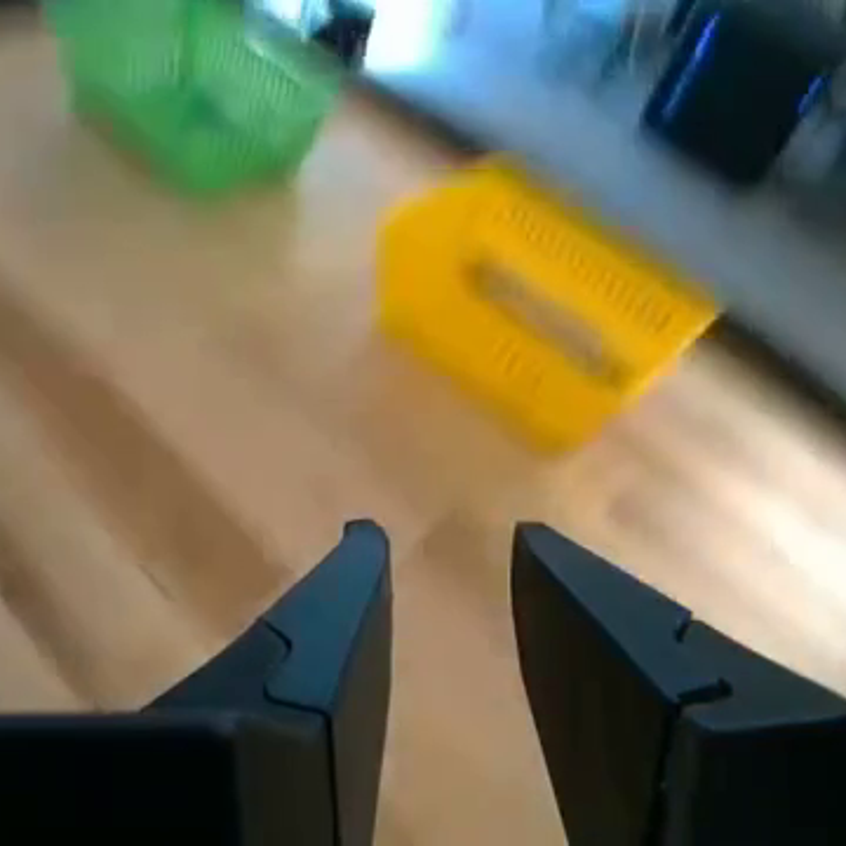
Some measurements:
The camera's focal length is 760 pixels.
| true width of the yellow bin | 0.15 m |
| the yellow bin depth from viewpoint | 0.44 m |
